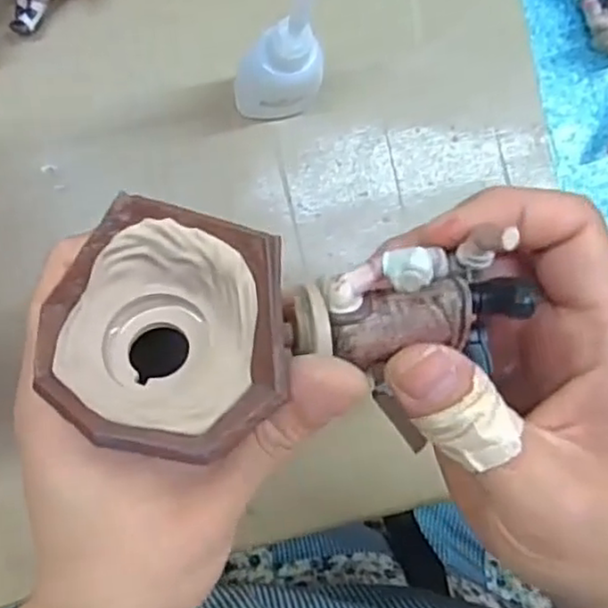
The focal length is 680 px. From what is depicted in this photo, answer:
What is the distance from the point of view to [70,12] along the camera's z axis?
0.948 ft

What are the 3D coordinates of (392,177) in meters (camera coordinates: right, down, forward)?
(0.037, -0.056, 0.317)

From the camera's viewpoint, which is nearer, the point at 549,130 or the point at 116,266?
the point at 116,266

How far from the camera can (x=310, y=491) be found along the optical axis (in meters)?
0.313

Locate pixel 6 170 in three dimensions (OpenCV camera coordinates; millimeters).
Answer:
(-131, -59, 287)

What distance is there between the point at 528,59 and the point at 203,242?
224mm

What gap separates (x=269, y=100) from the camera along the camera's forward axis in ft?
0.937

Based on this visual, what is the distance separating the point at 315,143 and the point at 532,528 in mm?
188

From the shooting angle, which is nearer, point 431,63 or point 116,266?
point 116,266

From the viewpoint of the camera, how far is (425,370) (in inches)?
7.05

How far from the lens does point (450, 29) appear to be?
1.054ft

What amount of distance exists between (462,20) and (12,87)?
0.657ft

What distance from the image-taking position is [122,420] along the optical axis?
15.4 centimetres

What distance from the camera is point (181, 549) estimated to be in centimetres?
17.2

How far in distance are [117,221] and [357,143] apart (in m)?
0.166

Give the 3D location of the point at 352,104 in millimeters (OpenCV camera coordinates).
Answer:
(19, -88, 314)

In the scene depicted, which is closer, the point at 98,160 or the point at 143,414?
the point at 143,414

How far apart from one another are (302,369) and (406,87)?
19.3cm

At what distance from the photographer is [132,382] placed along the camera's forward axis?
6.52 inches

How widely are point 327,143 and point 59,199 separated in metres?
0.122

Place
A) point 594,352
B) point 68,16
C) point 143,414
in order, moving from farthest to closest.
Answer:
point 68,16, point 594,352, point 143,414

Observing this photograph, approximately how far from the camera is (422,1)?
0.319 m

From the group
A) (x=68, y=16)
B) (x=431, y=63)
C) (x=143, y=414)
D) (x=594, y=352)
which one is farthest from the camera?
(x=431, y=63)
